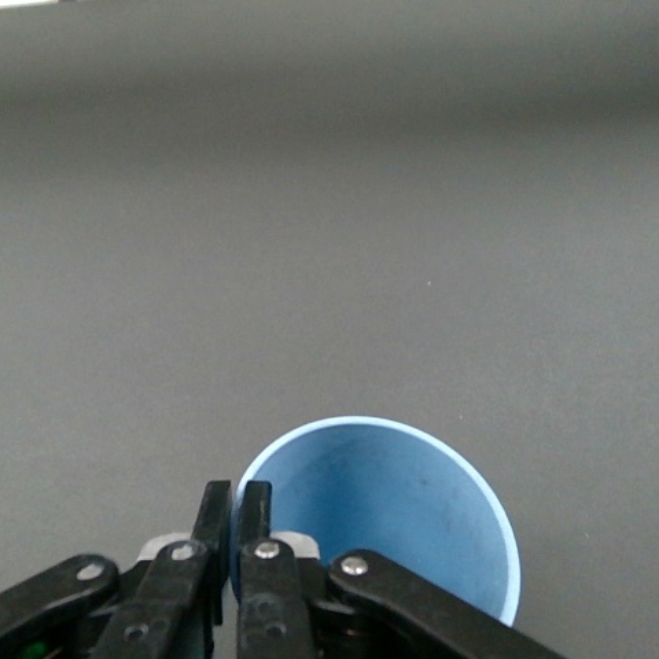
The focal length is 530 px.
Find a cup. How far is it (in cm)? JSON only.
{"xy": [407, 522], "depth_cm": 18.0}
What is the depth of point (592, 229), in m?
0.348
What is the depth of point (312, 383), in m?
0.311
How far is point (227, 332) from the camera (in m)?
0.326
